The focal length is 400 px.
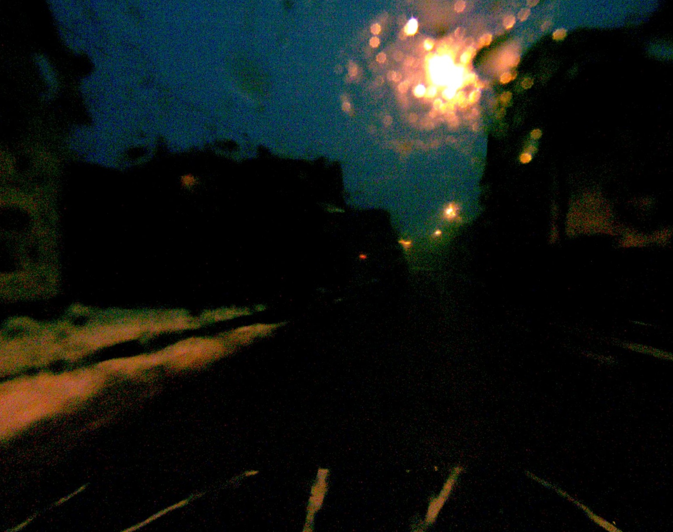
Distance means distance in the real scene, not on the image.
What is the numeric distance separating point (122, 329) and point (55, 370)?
2828 mm

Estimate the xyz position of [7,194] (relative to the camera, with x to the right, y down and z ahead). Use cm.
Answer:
(-711, -152, 824)

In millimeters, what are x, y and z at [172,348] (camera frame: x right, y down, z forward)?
(-3135, 1553, 7317)

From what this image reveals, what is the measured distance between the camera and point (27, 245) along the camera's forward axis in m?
8.92

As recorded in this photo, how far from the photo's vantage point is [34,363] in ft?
18.6

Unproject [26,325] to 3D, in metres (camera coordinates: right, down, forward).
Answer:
(-7.23, 1.39, 8.86)

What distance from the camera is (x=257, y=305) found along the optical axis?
1494 cm

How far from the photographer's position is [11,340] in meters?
6.99

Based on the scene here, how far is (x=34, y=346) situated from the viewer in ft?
21.7

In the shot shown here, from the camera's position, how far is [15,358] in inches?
226

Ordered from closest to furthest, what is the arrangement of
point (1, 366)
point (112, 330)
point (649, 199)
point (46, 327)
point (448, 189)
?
point (448, 189) < point (1, 366) < point (112, 330) < point (46, 327) < point (649, 199)

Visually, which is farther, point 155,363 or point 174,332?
point 174,332

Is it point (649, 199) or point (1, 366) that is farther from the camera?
point (649, 199)

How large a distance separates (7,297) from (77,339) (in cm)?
264

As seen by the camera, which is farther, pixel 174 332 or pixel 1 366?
pixel 174 332

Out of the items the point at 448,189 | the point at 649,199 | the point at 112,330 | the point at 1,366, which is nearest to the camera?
the point at 448,189

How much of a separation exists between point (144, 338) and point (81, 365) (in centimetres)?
186

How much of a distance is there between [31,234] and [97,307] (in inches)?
196

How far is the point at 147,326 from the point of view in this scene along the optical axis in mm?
9206

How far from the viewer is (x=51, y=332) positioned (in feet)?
26.6

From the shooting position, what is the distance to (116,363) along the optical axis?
6.27 metres

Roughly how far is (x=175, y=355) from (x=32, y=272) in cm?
546

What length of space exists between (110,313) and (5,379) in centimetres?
751
